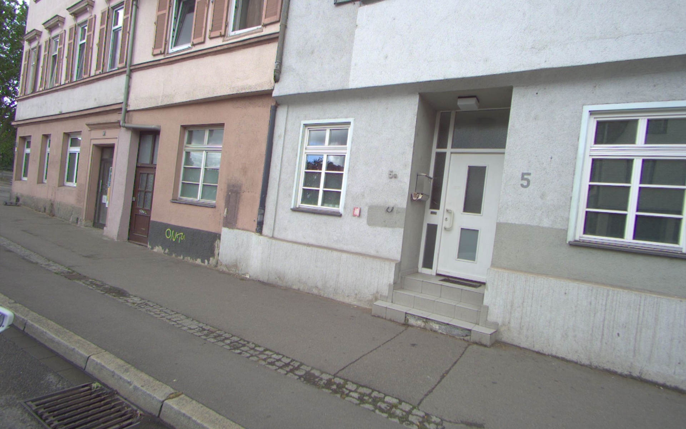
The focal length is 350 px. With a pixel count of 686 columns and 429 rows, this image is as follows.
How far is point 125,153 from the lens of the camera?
981cm

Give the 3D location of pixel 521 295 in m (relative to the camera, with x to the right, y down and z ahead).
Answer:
(2.28, 0.89, 4.56)

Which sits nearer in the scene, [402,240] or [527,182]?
[527,182]

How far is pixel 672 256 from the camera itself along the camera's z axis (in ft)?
12.8

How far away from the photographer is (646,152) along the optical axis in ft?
13.7

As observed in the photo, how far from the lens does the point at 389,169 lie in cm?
583

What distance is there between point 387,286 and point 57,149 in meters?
13.6

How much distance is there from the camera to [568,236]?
14.6 feet

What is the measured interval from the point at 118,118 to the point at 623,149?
1172 centimetres

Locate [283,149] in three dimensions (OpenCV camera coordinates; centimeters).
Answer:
(-122, -145, 707)

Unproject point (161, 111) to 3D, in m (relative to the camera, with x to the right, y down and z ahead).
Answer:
(-4.72, -2.79, 9.09)

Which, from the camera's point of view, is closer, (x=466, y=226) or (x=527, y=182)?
(x=527, y=182)

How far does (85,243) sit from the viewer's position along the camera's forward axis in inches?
346

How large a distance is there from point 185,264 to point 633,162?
8.19 meters

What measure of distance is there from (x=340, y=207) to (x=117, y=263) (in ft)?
15.7

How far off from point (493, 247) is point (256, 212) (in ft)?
14.9

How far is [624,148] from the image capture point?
4298mm

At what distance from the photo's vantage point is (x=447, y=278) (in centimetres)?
609

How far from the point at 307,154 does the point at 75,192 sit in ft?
30.9

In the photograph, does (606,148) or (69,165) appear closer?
(606,148)

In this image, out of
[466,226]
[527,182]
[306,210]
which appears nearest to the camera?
[527,182]

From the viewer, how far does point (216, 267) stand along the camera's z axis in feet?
25.3

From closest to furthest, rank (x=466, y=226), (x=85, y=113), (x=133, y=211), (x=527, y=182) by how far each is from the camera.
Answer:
(x=527, y=182)
(x=466, y=226)
(x=133, y=211)
(x=85, y=113)
